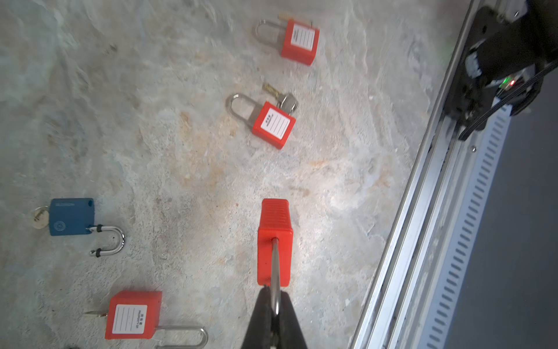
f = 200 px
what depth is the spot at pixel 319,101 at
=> Approximately 0.282 m
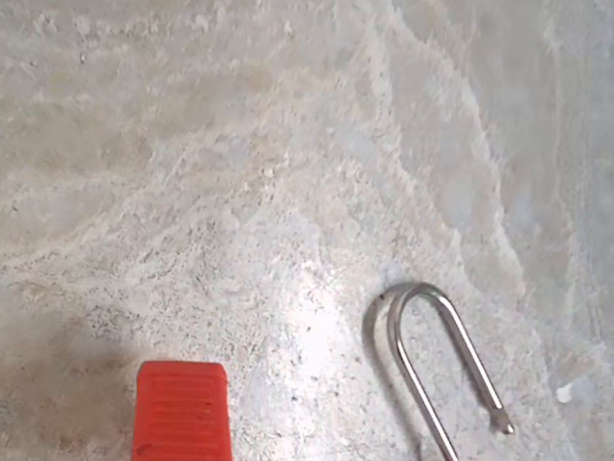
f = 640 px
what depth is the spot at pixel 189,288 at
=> Approximately 0.181 m
